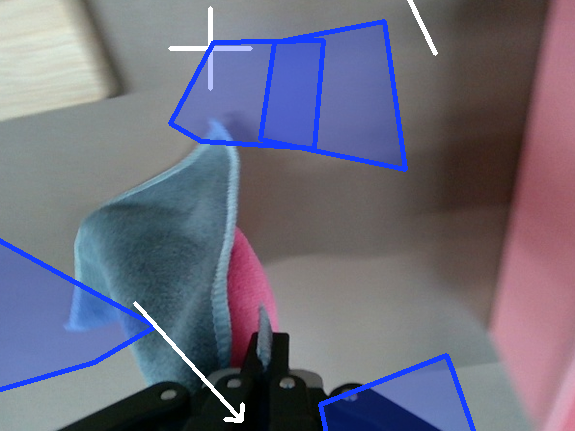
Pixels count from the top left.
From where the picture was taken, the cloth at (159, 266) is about 19 cm away.
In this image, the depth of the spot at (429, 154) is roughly 25 cm.
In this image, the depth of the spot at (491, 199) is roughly 27 cm.
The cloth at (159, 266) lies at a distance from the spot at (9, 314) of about 22 cm.
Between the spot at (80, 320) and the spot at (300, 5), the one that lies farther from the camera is the spot at (80, 320).
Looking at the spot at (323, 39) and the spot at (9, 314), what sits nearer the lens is the spot at (323, 39).
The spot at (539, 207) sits 24 cm from the camera.
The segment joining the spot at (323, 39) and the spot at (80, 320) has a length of 28 cm.
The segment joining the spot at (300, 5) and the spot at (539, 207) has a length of 19 cm.
